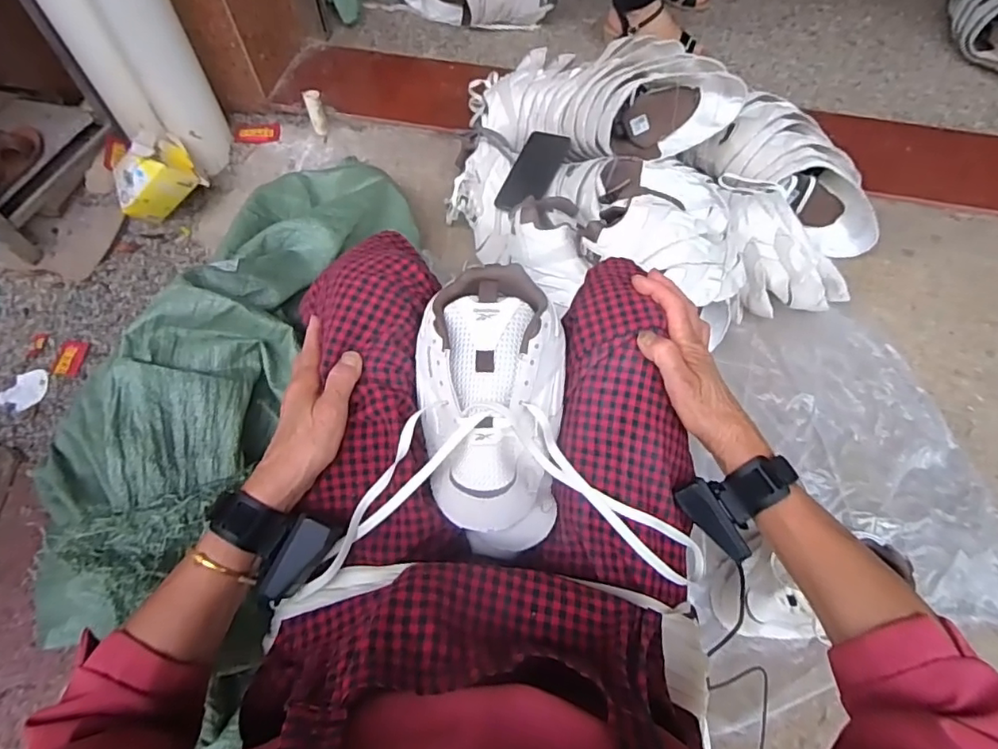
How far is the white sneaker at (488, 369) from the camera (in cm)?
47.7
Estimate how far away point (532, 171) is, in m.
0.926
